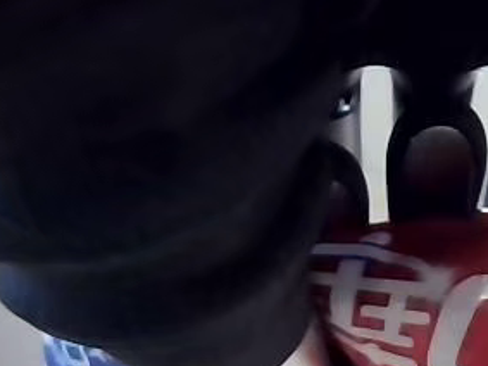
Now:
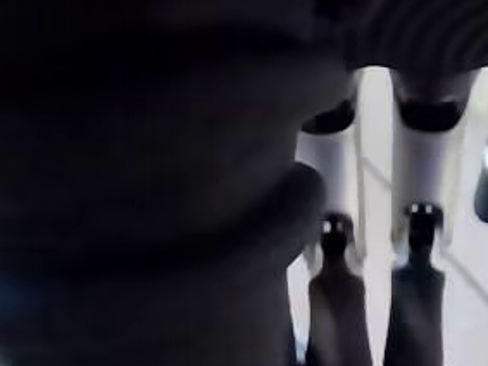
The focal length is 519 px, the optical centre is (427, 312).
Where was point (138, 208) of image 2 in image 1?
on the gripper
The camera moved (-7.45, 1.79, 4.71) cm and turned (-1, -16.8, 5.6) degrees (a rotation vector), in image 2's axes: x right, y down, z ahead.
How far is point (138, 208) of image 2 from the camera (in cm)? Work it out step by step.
Match in image 1: it moves with the camera, so can't triangulate
Estimated depth: about 4.5 cm
